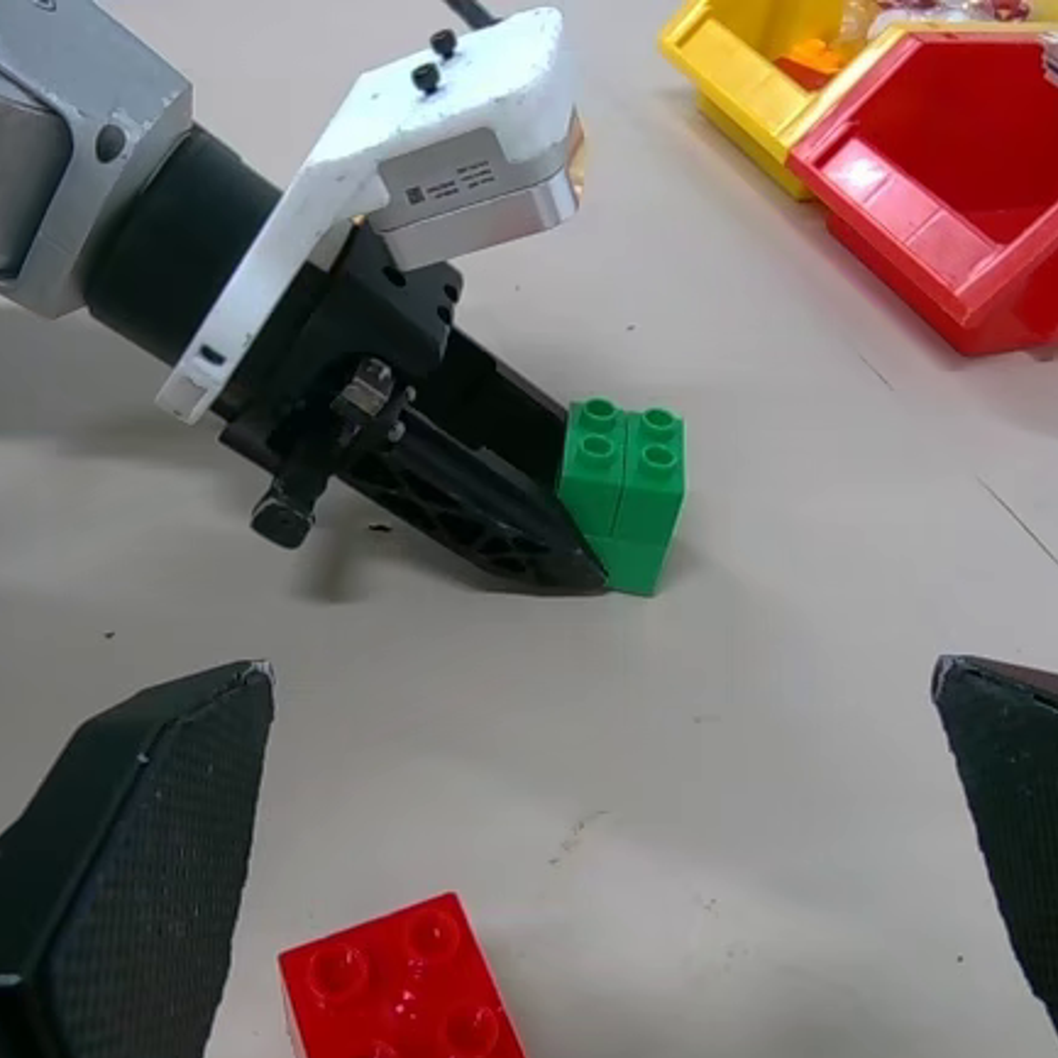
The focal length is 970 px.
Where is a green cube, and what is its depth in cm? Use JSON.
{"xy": [636, 492], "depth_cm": 22.7}
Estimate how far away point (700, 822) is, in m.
0.212
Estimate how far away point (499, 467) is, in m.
0.227
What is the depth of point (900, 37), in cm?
38.8
